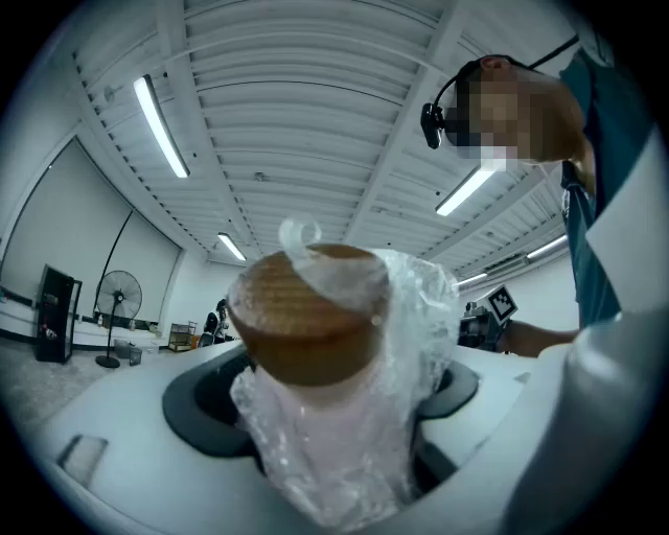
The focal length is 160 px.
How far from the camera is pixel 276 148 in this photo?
1.426 m

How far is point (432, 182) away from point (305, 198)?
5.556ft

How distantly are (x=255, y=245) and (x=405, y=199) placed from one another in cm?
317.7

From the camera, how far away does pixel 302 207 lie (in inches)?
90.84

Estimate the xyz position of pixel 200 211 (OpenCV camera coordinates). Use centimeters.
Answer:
(-251.1, -102.4, 242.0)

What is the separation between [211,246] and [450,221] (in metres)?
5.613

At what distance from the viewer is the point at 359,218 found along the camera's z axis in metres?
2.209

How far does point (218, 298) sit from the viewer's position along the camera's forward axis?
158.87 inches

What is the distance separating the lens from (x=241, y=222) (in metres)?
2.566

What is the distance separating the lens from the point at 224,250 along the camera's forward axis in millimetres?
4015

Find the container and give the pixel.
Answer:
(324,345)

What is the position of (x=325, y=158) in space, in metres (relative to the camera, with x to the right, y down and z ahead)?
(-0.065, -1.170, 1.533)

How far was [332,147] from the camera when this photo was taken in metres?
1.417

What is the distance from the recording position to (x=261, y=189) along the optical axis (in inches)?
78.08

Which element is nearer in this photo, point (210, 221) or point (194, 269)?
point (210, 221)

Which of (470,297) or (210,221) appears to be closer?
(210,221)

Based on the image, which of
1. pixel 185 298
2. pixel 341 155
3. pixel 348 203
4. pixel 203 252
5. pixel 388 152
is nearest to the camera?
pixel 388 152

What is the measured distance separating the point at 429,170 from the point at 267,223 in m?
2.646
